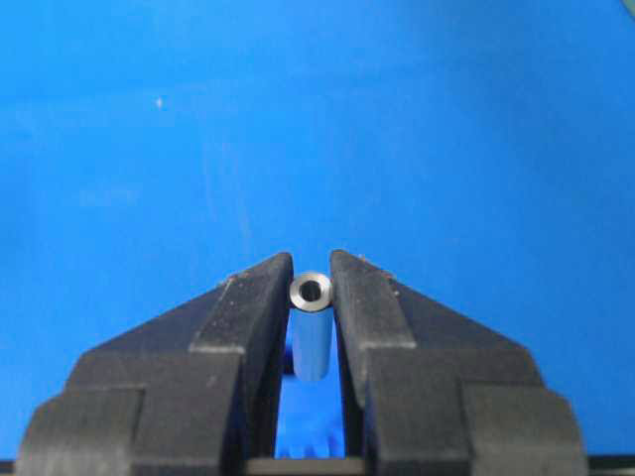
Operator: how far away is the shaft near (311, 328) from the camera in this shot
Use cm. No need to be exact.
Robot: 16 cm.
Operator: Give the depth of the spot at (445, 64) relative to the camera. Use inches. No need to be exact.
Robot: 14 in.
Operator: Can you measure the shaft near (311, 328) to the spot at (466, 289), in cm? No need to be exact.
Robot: 15 cm.
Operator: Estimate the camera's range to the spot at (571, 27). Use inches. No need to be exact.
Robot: 15 in.
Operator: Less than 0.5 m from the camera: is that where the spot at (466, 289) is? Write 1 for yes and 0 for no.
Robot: 1
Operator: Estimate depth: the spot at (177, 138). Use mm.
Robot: 328 mm.
